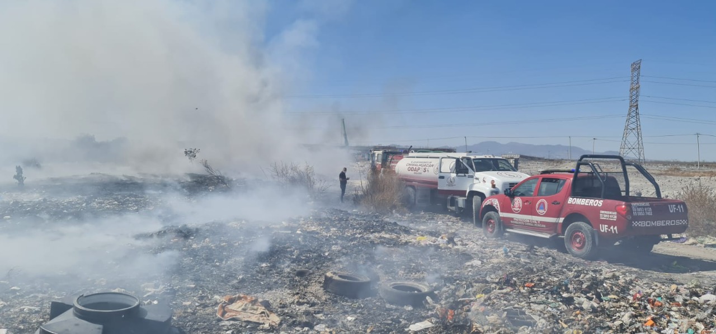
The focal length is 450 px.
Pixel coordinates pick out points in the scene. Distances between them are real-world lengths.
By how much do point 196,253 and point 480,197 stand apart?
869 centimetres

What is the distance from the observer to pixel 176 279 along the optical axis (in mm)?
7309

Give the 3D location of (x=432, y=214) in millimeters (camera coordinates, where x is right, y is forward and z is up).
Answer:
(2715, 16422, -1741)

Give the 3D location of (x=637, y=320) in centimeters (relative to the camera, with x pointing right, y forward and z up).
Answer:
(333, 534, -183)

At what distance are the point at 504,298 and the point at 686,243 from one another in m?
8.09

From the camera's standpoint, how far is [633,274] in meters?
7.65

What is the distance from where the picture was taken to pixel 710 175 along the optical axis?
31031 millimetres

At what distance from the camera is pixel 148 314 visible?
477cm

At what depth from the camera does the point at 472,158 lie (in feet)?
50.2

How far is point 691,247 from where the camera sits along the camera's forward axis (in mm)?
10883

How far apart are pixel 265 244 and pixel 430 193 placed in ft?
27.8

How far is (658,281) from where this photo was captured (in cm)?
730

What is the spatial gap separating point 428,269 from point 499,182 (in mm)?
6468

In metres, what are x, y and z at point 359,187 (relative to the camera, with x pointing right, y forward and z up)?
(0.09, 19.69, -0.91)

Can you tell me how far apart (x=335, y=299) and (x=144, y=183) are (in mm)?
17629

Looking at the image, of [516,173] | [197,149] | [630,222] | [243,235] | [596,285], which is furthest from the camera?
[197,149]

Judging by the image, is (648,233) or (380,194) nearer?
(648,233)

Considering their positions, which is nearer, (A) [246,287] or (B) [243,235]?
(A) [246,287]

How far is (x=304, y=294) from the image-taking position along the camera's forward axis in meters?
6.67

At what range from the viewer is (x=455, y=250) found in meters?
9.41

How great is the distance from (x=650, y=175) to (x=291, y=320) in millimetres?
8003

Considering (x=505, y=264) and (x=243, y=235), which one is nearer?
(x=505, y=264)

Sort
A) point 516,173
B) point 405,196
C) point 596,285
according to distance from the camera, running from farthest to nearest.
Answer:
point 405,196 → point 516,173 → point 596,285
